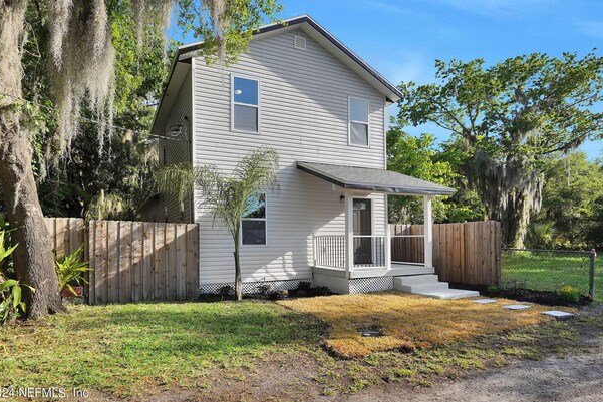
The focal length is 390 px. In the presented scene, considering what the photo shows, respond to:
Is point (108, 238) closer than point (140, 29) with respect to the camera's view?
No

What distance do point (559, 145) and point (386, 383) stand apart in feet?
70.8

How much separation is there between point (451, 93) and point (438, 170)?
19.8ft

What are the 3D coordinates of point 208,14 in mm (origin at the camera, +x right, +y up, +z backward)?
(-1542, 3083, -6479)

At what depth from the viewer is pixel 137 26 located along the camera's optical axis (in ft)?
18.6

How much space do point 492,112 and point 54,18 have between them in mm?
20017

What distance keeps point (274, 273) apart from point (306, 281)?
939 millimetres

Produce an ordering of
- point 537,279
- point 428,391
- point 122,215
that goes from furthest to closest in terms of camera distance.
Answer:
point 122,215 > point 537,279 > point 428,391

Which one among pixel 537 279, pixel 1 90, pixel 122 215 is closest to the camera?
pixel 1 90

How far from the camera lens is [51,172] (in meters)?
13.7

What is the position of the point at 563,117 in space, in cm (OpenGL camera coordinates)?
(1317, 419, -1988)

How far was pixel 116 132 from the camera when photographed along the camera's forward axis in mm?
14632

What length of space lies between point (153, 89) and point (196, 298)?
34.4 ft

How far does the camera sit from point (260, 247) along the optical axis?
951 centimetres

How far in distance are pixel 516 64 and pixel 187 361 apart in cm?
2098

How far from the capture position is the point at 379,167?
11524 mm

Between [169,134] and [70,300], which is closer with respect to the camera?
[70,300]

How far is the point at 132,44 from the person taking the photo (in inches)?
389

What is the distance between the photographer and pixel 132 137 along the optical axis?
1559 cm

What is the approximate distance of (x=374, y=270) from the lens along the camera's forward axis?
9.41 m

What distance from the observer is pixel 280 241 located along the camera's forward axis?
979 cm

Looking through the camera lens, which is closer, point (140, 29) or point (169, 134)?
point (140, 29)

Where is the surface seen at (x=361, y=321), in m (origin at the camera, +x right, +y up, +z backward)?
(0.94, -1.88, -6.18)
